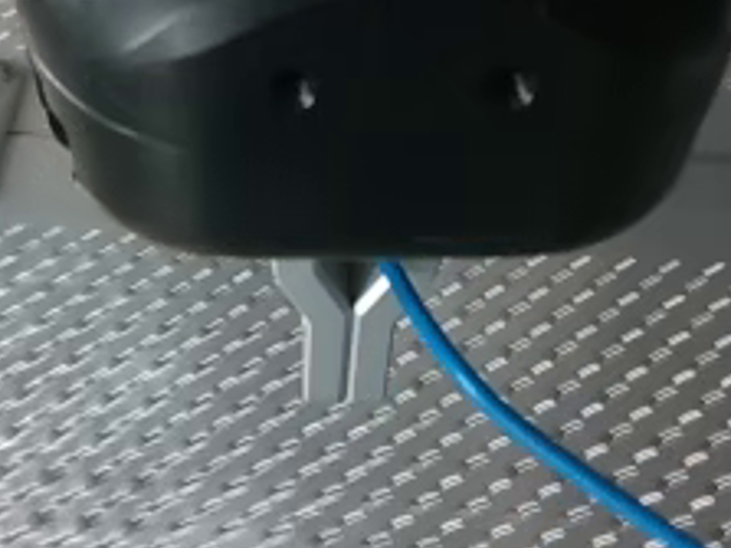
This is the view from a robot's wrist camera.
When the spot at x=40, y=152 and the spot at x=647, y=546 are compared by distance to the camera, the closer is the spot at x=647, y=546.
As far as I can tell, the spot at x=181, y=352 is 18.0 inches from the camera.
Seen from the camera, the spot at x=457, y=395 lies at a depth of 17.5 inches.
The distance from the camera to the spot at x=283, y=497 is 16.4 inches.
